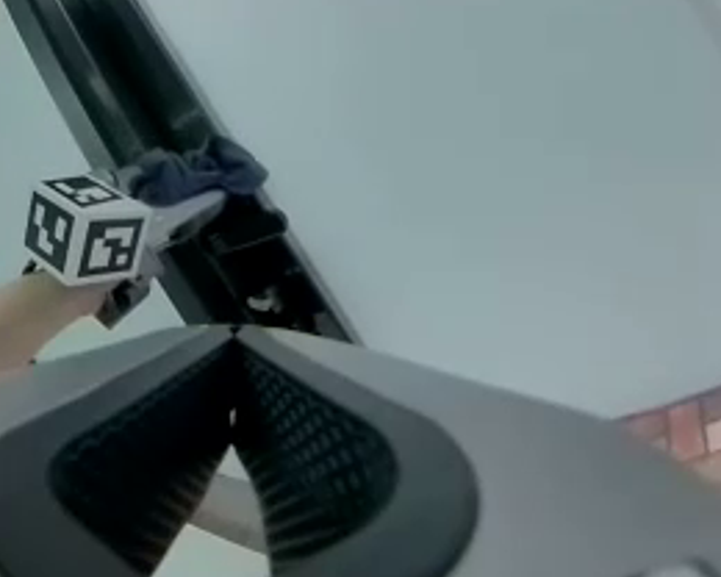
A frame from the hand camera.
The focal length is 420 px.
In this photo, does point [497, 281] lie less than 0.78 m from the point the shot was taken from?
yes
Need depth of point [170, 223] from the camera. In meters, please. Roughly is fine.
~0.35 m
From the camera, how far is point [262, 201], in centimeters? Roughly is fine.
~43 cm
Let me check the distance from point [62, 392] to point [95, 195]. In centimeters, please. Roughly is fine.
~27 cm
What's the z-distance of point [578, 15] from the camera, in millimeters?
~241 mm
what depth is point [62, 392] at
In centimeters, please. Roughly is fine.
~7 cm
